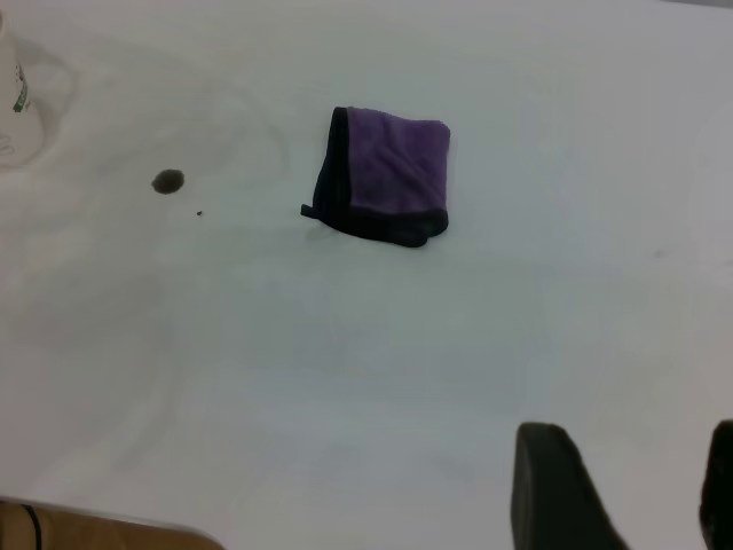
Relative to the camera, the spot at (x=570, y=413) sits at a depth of 0.492 m.
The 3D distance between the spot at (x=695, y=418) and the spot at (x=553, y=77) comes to 0.340 m.
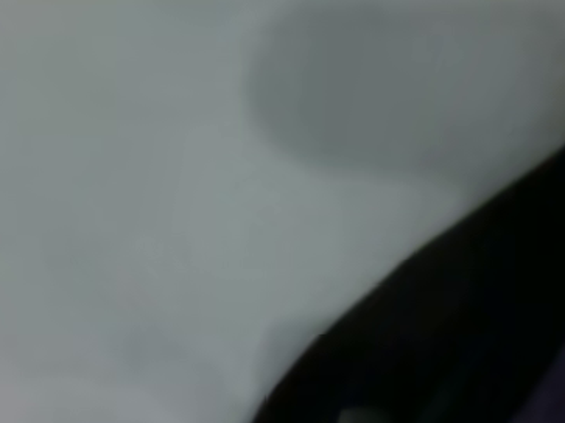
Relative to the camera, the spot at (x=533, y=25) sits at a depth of 0.172 m.
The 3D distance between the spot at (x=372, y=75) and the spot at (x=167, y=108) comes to 0.037 m.
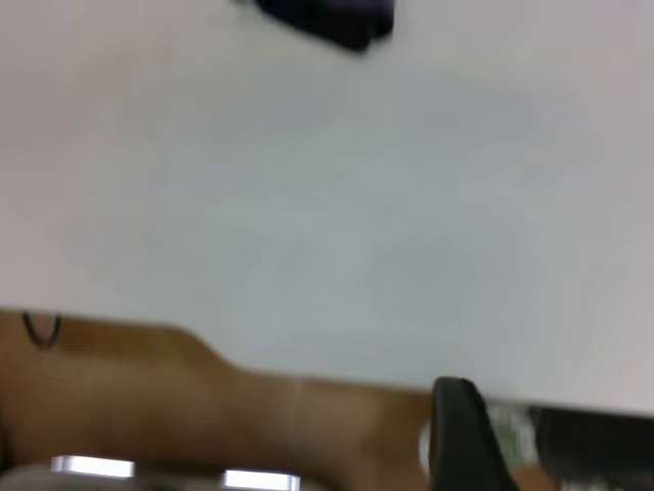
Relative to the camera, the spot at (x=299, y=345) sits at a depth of 0.437 m.
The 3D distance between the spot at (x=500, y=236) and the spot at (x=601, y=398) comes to 0.128 m.
